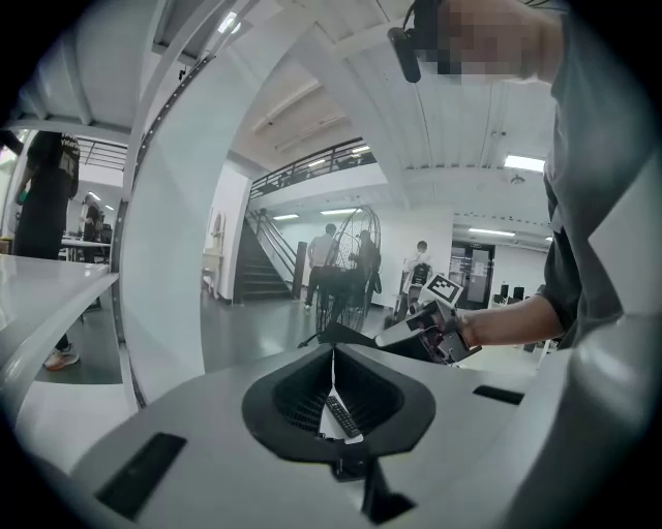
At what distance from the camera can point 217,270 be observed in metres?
2.401

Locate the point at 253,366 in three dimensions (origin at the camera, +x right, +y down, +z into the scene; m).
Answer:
(-0.039, 0.053, 0.067)

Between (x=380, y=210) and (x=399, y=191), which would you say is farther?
(x=380, y=210)

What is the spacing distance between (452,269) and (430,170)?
3095 mm

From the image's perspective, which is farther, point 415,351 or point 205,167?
point 205,167

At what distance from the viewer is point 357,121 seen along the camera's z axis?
1303 mm

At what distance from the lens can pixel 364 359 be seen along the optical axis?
78 mm

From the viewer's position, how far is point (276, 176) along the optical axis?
445.6 centimetres

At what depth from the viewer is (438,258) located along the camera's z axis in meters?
2.838

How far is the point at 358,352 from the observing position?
87 millimetres

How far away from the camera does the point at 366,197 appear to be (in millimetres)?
3357

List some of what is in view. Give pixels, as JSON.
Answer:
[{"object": "staircase", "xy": [263, 263]}]

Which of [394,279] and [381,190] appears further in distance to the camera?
[394,279]

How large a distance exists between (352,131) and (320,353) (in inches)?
175.29

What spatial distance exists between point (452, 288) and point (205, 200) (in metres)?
0.663

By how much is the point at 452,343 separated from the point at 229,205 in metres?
3.291

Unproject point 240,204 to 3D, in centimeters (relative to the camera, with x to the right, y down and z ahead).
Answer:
(-146.0, -98.0, 224.4)

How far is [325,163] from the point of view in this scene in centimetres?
346.1
